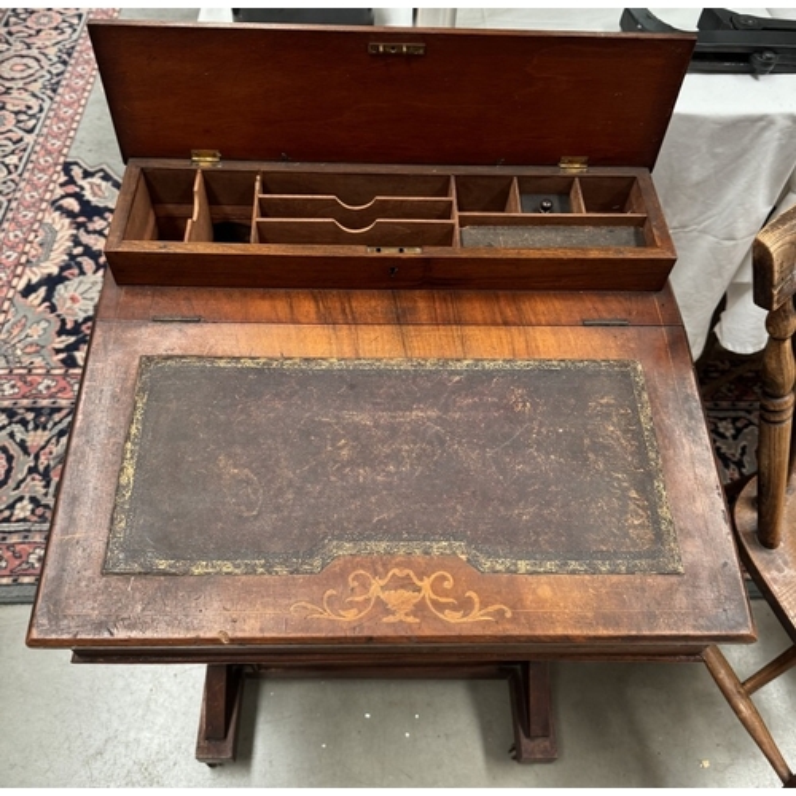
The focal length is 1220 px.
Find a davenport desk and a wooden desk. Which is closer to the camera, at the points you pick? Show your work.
Davenport desk: pixel (386, 373), depth ≈ 106.7 cm
Wooden desk: pixel (398, 580), depth ≈ 97.0 cm
Comparison: 97.0 < 106.7
Closer to the camera: wooden desk
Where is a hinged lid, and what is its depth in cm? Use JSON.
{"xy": [387, 93], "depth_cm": 111.5}
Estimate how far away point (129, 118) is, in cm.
112.1
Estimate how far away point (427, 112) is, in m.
1.130
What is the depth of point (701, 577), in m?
0.980
